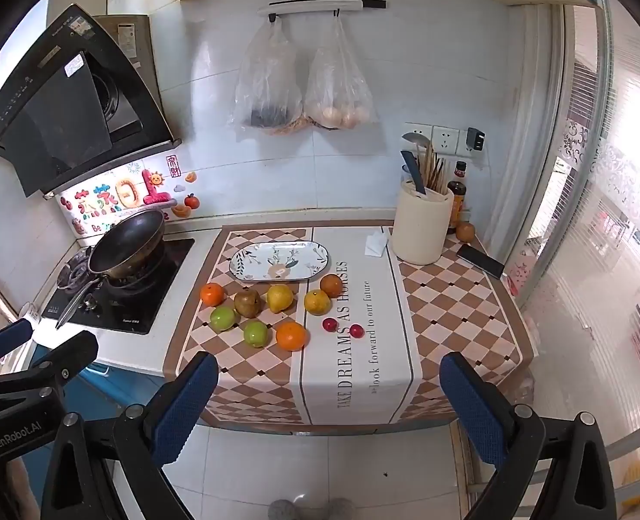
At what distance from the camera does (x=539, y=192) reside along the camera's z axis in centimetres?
56.9

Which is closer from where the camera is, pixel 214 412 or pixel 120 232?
pixel 214 412

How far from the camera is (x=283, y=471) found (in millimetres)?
898

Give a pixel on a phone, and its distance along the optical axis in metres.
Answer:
(480, 261), 0.702 metres

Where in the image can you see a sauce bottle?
(457, 195)

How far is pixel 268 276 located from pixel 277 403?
0.33 m

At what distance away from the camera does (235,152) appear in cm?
75.0

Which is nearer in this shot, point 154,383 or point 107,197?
point 154,383

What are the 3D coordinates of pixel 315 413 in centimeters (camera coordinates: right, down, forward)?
(-1.5, 37.8, 58.3)

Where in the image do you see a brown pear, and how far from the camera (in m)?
(247,303), 0.591 m

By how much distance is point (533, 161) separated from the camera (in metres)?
0.55

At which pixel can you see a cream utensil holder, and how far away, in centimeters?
(422, 225), 63.9 centimeters

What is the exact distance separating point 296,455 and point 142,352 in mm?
838

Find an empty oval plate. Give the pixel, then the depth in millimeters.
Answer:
(280, 261), 750 millimeters

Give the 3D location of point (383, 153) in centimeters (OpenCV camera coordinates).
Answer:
(18.8, -32.4, 74.6)

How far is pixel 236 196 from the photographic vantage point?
85.6 cm

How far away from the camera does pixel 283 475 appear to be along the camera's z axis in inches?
34.73

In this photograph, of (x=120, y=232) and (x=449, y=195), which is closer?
(x=449, y=195)

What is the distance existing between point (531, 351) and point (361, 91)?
75.7 cm

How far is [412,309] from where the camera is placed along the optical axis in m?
0.60

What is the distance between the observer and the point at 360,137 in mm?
716

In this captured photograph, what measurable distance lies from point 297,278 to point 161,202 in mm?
626

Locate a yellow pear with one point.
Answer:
(280, 298)
